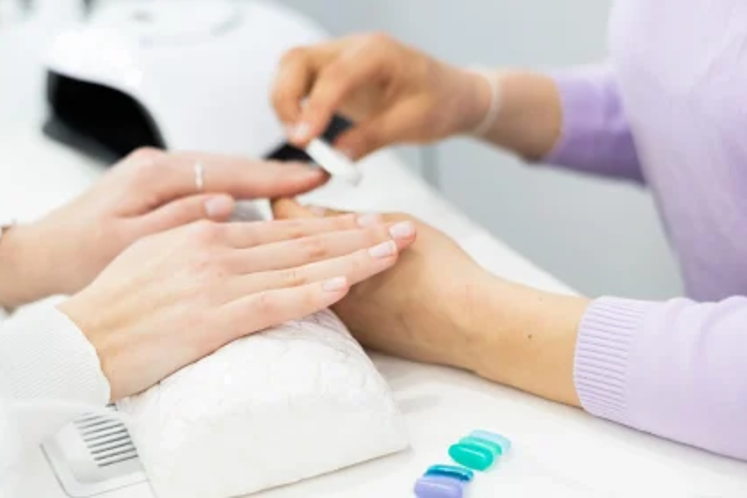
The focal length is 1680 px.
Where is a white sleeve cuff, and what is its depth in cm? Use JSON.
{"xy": [50, 360], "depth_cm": 99.1}
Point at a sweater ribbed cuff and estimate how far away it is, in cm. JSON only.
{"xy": [607, 354], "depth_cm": 95.7}
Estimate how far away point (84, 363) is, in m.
0.984
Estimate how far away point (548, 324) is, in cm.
98.7
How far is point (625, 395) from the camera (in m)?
0.947
